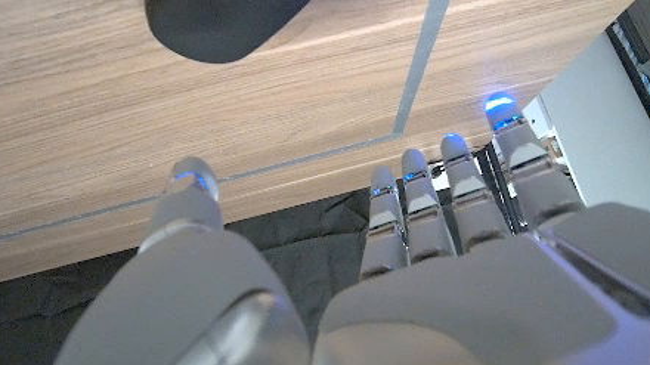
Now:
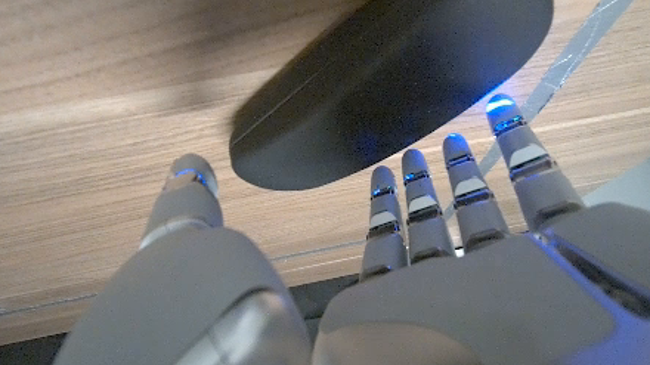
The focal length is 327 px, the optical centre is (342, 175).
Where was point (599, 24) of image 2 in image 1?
out of view
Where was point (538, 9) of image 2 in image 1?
out of view
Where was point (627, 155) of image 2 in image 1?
[563, 45]
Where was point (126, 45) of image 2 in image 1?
out of view
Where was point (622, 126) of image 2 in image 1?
[547, 5]
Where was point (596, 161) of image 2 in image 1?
[532, 51]
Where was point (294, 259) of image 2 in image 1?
[258, 176]
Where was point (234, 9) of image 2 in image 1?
out of view
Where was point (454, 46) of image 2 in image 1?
out of view
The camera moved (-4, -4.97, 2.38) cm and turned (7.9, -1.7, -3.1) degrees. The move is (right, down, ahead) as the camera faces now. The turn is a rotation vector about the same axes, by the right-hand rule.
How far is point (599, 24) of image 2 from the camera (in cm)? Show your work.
In image 1: out of view, so can't triangulate
Depth ≈ 16.2 cm
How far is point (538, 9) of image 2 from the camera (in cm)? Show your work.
In image 1: out of view, so can't triangulate
Depth ≈ 11.5 cm
